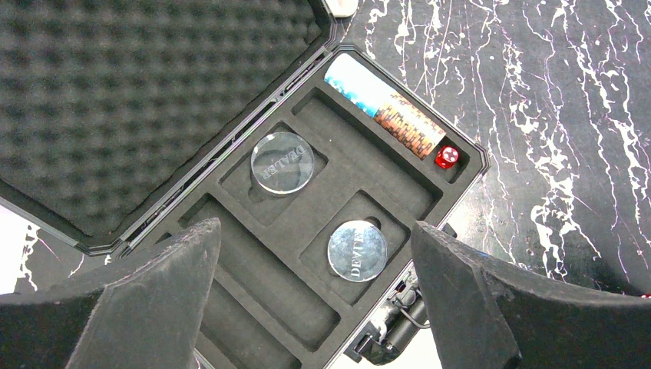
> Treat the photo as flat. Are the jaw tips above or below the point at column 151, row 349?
The jaw tips appear above the point at column 151, row 349 in the photo.
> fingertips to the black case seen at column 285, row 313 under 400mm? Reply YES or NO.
YES
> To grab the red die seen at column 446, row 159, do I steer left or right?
Hmm, right.
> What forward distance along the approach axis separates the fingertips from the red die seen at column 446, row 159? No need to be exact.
Approximately 16cm.
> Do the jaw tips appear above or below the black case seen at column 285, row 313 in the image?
In the image, the jaw tips are above the black case seen at column 285, row 313.
